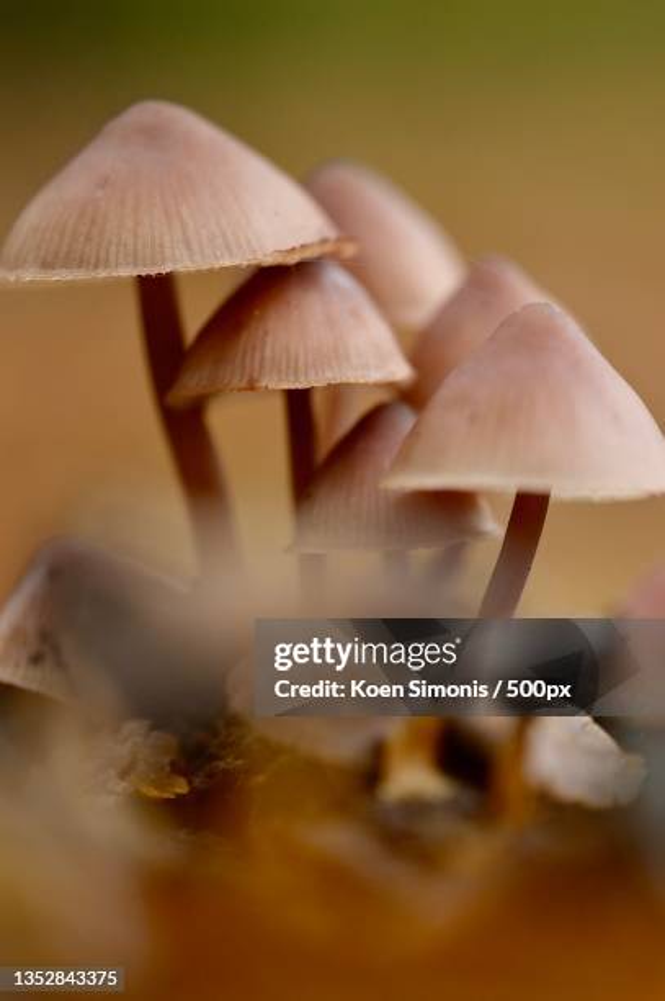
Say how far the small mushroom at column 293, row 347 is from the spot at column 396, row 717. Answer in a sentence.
The straight-line distance between the small mushroom at column 293, row 347 and the spot at column 396, row 717 is 3.2 cm.
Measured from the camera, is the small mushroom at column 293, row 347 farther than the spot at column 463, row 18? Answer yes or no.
no
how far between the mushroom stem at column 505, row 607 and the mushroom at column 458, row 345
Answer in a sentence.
Measured point to point, the mushroom stem at column 505, row 607 and the mushroom at column 458, row 345 are 2.1 cm apart.
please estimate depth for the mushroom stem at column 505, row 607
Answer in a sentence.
The camera sees the mushroom stem at column 505, row 607 at a depth of 14.4 cm.
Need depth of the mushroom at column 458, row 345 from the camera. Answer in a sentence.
The camera is separated from the mushroom at column 458, row 345 by 15.0 cm.
